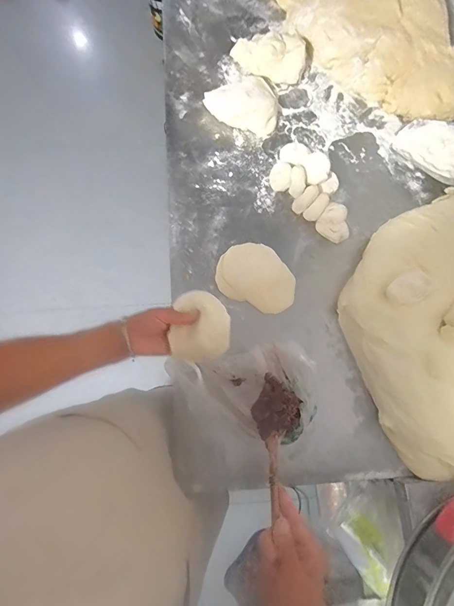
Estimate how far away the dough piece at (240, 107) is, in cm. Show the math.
Endpoints: (202, 102), (278, 102)
Physical size ≈ 17.0 cm
Size in the image = 278 - 202 = 76 px
Focal length ≈ 330 px
Distance from the camera = focal length * physical size / size in the image = 330 * 17.0 / 76 = 73.8 cm
